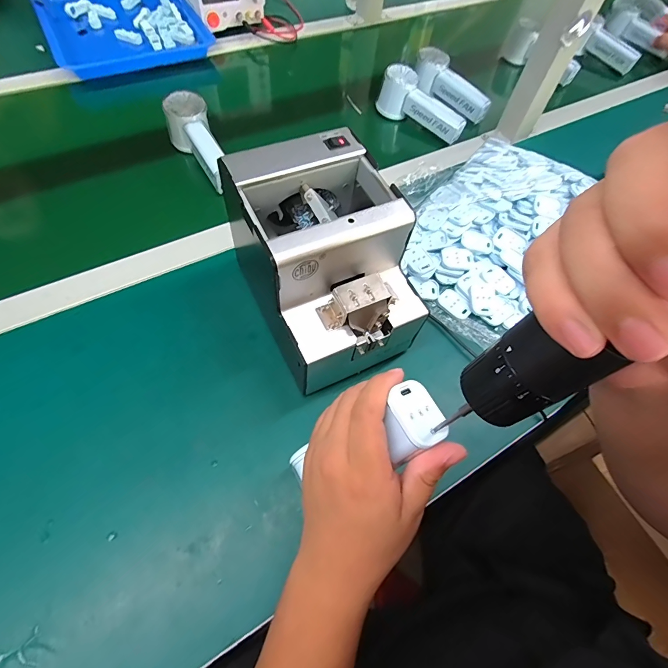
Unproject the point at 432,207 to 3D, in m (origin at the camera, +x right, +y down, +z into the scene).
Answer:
(0.129, -0.165, 0.488)

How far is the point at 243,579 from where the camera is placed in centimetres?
29.2

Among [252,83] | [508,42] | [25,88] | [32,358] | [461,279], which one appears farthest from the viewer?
[252,83]

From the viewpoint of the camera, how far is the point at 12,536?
11.67 inches

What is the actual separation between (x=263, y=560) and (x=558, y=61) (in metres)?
0.69

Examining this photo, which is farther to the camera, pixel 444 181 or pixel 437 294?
pixel 444 181

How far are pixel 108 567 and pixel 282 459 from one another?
152 millimetres

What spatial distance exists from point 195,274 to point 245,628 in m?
0.33

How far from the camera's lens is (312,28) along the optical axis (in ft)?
2.56

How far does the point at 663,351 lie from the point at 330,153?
28.7 centimetres

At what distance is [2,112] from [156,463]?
98.2 centimetres

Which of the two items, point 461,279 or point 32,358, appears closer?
point 32,358

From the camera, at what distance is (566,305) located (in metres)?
0.12

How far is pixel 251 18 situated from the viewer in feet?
2.43

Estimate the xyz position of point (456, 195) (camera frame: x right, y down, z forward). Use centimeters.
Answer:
(16.1, -18.2, 49.3)

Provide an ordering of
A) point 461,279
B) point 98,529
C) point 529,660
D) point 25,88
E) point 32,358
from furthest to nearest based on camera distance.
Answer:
point 25,88 > point 461,279 > point 32,358 > point 98,529 > point 529,660

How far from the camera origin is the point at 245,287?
0.41 meters

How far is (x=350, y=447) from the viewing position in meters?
0.21

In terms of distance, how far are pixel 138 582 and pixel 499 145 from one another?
65.6 cm

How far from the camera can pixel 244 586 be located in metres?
0.29

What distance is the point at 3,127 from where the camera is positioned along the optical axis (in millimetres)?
843

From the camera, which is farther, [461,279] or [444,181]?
[444,181]

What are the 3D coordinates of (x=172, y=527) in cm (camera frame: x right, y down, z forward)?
(-13.2, 15.8, 30.6)
